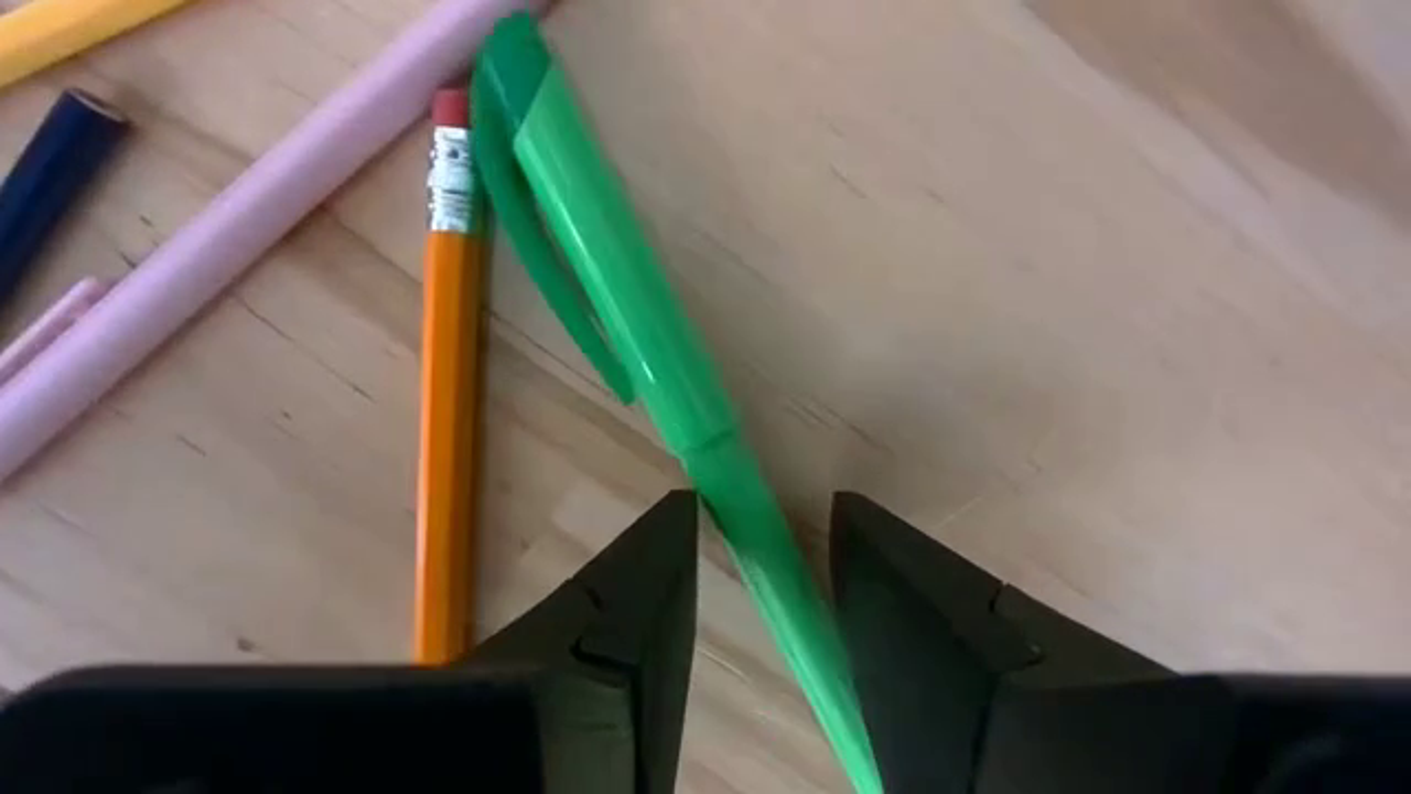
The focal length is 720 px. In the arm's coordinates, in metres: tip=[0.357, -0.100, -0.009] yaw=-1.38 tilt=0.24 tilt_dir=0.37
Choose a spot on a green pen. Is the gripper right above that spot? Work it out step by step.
Green pen: pixel (552, 177)
Where the gripper would land: (776, 526)
Error right in the image ≈ -0.033 m
Error up in the image ≈ 0.052 m
Image right, in the arm's axes = (cos(yaw), sin(yaw)) = (cos(-1.38), sin(-1.38)) = (0.190, -0.982)
Image up, in the arm's axes = (-sin(yaw), cos(yaw)) = (0.982, 0.190)
Move = error right * image right + error up * image up = -0.033 * (0.190, -0.982) + 0.052 * (0.982, 0.190) = (0.045, 0.042) m
New position = tip + move = (0.357, -0.100) + (0.045, 0.042) = (0.402, -0.058) m
Distance to move = sqrt(0.045^2 + 0.042^2) = 0.062 m
Lined up (within 0.02 m)? 0.062 >= 0.02, so no
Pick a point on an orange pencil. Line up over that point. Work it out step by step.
Orange pencil: pixel (453, 239)
Where the gripper would land: (776, 526)
Error right in the image ≈ -0.049 m
Error up in the image ≈ 0.044 m
Image right, in the arm's axes = (cos(yaw), sin(yaw)) = (cos(-1.38), sin(-1.38)) = (0.190, -0.982)
Image up, in the arm's axes = (-sin(yaw), cos(yaw)) = (0.982, 0.190)
Move = error right * image right + error up * image up = -0.049 * (0.190, -0.982) + 0.044 * (0.982, 0.190) = (0.034, 0.056) m
New position = tip + move = (0.357, -0.100) + (0.034, 0.056) = (0.391, -0.044) m
Distance to move = sqrt(0.034^2 + 0.056^2) = 0.066 m
Already lined up (within 0.02 m)? 0.066 >= 0.02, so no
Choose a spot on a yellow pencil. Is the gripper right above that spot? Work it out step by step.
Yellow pencil: pixel (40, 47)
Where the gripper would land: (776, 526)
Error right in the image ≈ -0.108 m
Error up in the image ≈ 0.072 m
Image right, in the arm's axes = (cos(yaw), sin(yaw)) = (cos(-1.38), sin(-1.38)) = (0.190, -0.982)
Image up, in the arm's axes = (-sin(yaw), cos(yaw)) = (0.982, 0.190)
Move = error right * image right + error up * image up = -0.108 * (0.190, -0.982) + 0.072 * (0.982, 0.190) = (0.050, 0.120) m
New position = tip + move = (0.357, -0.100) + (0.050, 0.120) = (0.407, 0.020) m
Distance to move = sqrt(0.050^2 + 0.120^2) = 0.130 m
Lined up (within 0.02 m)? 0.130 >= 0.02, so no
